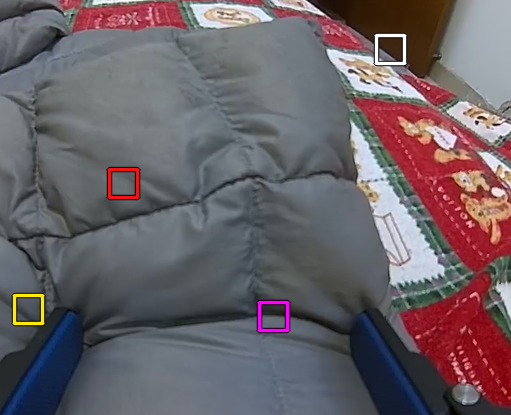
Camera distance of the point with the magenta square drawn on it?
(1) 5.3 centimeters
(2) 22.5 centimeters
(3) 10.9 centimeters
(3) 10.9 centimeters
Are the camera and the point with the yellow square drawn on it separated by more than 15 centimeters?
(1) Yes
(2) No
(2) No
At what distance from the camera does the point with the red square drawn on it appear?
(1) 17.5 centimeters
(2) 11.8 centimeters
(2) 11.8 centimeters
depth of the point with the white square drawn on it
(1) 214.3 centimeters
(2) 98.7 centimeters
(1) 214.3 centimeters
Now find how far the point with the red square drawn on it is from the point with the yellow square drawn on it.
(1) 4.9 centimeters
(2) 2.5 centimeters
(1) 4.9 centimeters
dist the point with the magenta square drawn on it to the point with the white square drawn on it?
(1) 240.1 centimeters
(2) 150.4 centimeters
(1) 240.1 centimeters
